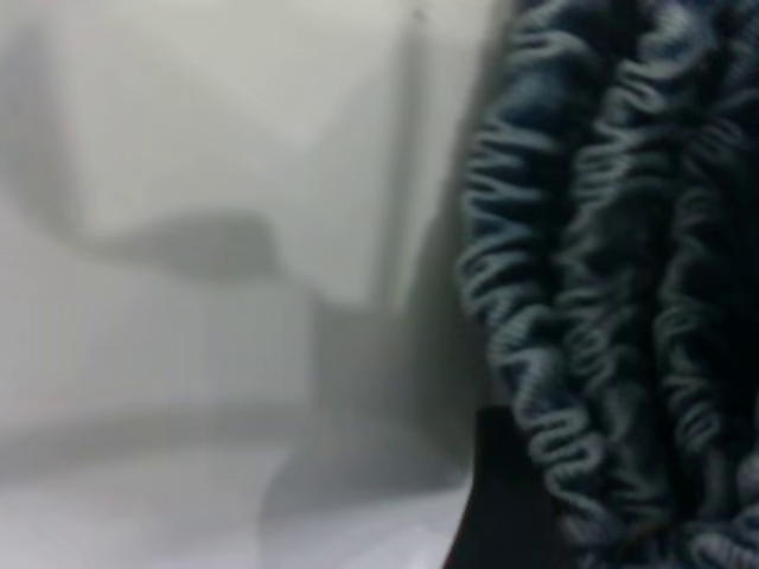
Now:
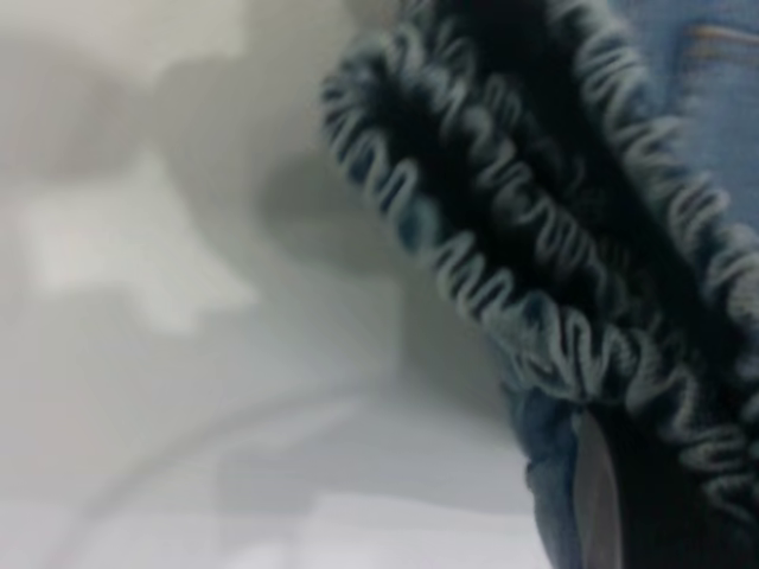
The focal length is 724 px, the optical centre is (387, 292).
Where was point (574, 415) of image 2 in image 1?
moved
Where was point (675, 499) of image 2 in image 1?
on the gripper
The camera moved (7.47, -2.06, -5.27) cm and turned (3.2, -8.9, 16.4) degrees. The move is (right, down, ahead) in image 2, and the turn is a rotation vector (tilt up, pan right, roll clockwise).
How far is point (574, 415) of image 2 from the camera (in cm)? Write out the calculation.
Match in image 1: it moved, so can't triangulate
Depth by eye: about 12.6 cm
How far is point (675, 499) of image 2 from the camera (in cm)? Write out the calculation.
Match in image 1: it moves with the camera, so can't triangulate
Depth by eye: about 9.7 cm
